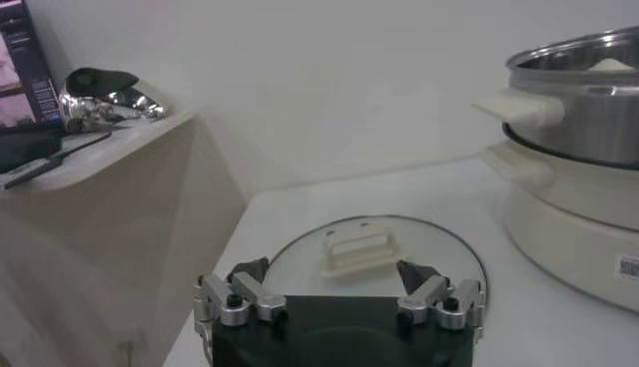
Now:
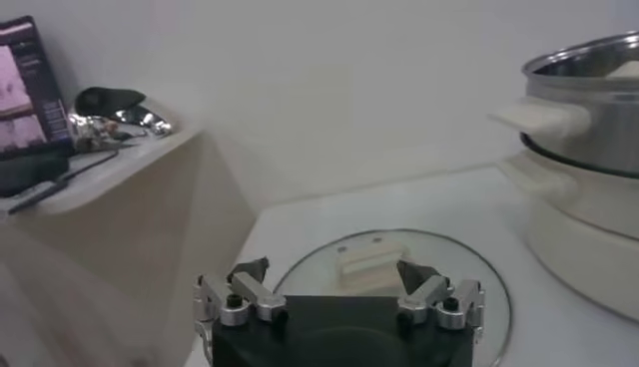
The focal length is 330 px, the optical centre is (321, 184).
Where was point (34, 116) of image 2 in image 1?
[23, 95]
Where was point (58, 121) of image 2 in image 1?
[48, 101]
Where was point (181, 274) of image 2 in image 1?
[171, 258]
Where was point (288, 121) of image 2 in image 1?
[280, 108]
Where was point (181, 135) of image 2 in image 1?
[174, 118]
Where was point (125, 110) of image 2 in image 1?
[118, 92]
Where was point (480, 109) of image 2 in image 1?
[468, 101]
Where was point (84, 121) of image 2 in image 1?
[75, 101]
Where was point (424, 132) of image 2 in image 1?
[414, 122]
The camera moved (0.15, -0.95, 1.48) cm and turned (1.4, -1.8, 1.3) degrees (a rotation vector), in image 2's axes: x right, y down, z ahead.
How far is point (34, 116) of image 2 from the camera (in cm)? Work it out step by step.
Match in image 1: (23, 95)
Lens distortion: small
Corrected for the turn = (23, 95) rotated by (-1.4, 1.8, -1.3) degrees = (41, 112)
Disparity in x = 41 - 34 = 7 px, too small to triangulate
Estimated depth ≈ 64.3 cm
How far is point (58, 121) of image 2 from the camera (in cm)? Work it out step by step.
Match in image 1: (48, 101)
Lens distortion: small
Corrected for the turn = (48, 101) rotated by (-1.4, 1.8, -1.3) degrees = (65, 117)
Disparity in x = 65 - 58 = 7 px, too small to triangulate
Estimated depth ≈ 64.2 cm
